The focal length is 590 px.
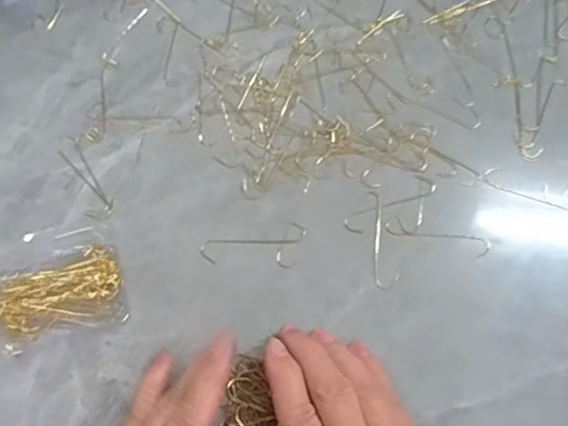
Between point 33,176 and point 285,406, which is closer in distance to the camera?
point 285,406

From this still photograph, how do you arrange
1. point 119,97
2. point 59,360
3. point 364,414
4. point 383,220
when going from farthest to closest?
point 119,97
point 383,220
point 59,360
point 364,414

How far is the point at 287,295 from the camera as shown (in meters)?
0.345

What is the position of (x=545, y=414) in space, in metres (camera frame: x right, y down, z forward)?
(0.142, 0.109, 0.319)

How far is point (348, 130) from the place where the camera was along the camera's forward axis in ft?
1.274

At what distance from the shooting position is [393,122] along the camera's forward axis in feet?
1.285

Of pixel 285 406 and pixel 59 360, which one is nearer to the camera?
pixel 285 406

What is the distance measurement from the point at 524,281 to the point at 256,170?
17.7cm

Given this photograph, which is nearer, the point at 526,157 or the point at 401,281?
the point at 401,281

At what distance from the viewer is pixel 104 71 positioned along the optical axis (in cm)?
41.1

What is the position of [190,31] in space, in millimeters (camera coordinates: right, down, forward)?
(-67, -129, 423)

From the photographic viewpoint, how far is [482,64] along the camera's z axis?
1.349 feet

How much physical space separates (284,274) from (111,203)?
4.62 inches

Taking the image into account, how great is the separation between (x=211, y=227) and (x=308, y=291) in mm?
72

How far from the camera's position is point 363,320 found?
338mm

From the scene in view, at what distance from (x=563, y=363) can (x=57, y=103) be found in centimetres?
35.6

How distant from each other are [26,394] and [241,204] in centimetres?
16.1

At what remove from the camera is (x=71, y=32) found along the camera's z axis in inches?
16.72

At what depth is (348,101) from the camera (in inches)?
15.68

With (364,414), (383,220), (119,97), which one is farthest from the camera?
(119,97)

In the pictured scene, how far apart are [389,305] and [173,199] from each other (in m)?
0.147

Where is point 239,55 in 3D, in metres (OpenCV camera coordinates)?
(-0.031, -0.110, 0.415)

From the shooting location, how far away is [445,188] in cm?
37.3
